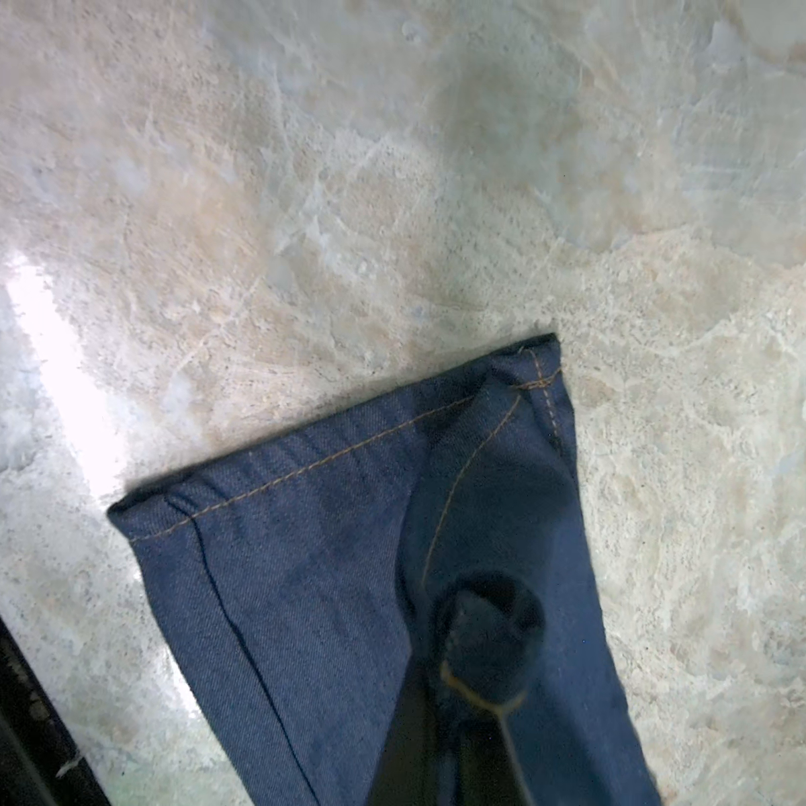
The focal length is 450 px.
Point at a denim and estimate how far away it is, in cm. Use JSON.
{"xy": [316, 575], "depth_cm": 16.3}
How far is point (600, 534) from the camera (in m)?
0.216
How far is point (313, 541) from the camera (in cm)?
15.9
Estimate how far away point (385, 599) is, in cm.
17.6
